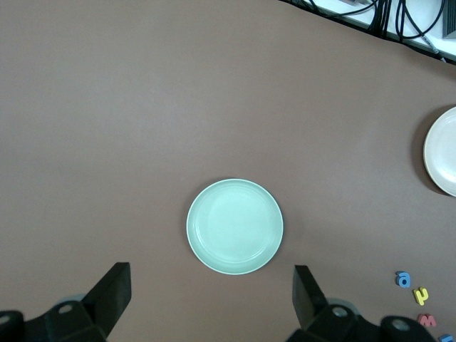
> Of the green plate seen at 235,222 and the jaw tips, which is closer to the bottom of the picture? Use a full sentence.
The jaw tips are nearer the bottom of the picture than the green plate seen at 235,222.
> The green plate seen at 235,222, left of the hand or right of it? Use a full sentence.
The green plate seen at 235,222 lies to the gripper's right.
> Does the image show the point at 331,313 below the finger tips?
Yes.
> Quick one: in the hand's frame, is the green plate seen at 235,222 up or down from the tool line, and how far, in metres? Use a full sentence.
For the arm to point straight at the green plate seen at 235,222, its up/down shift in the gripper frame is 0.079m down.
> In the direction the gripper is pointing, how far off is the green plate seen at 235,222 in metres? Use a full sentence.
Projected onto the approach axis, the distance from the fingertips to the green plate seen at 235,222 comes to 0.423m.
